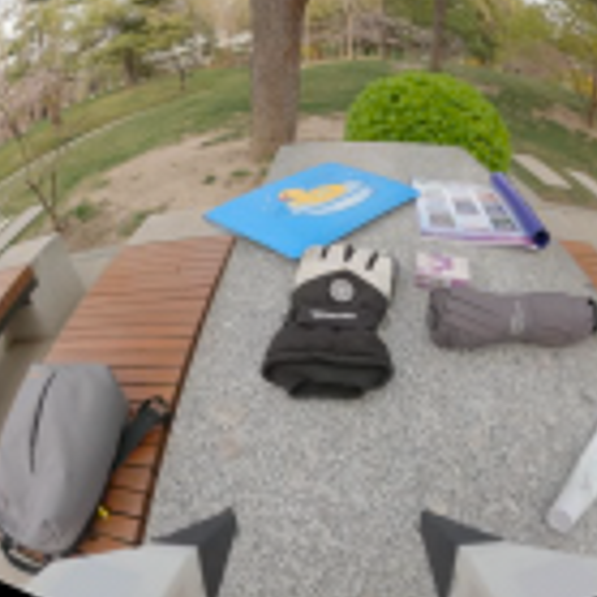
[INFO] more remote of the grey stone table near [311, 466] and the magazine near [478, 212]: The magazine.
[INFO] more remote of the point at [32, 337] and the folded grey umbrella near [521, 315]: The point at [32, 337].
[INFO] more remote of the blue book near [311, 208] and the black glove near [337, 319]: The blue book.
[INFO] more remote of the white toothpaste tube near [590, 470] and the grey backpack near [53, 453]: The grey backpack.
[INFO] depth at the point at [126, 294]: 44.7 in.
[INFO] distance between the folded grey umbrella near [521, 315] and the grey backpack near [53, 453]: 30.1 in.
